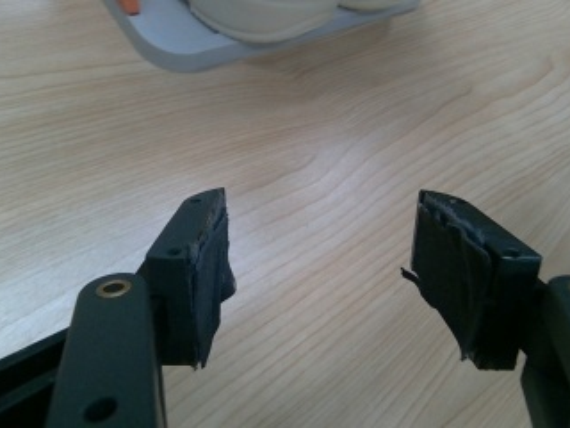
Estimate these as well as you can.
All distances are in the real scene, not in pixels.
Question: How far are the spot at (504, 47) and the spot at (567, 31) from each other?
Answer: 5.0 inches

Question: Estimate the distance between the camera and the spot at (350, 79).
Answer: 9.5 inches

Question: Is the gap between the camera and the spot at (22, 154) smaller than 3 inches?
Answer: no

Question: What is the distance between the camera and the spot at (567, 31)?
Answer: 15.6 inches

Question: How far away does the spot at (504, 47) sit from the point where this was shot?
Answer: 13.1 inches

